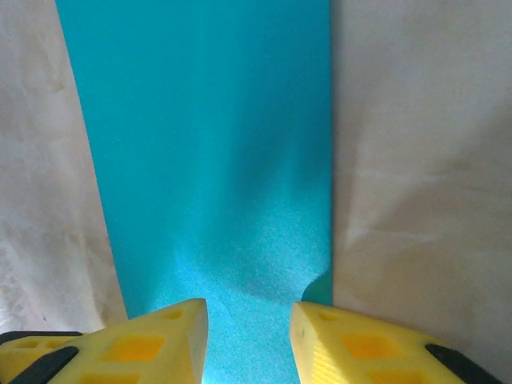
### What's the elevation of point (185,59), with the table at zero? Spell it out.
Zero millimetres

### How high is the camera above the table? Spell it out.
Sixty-nine millimetres

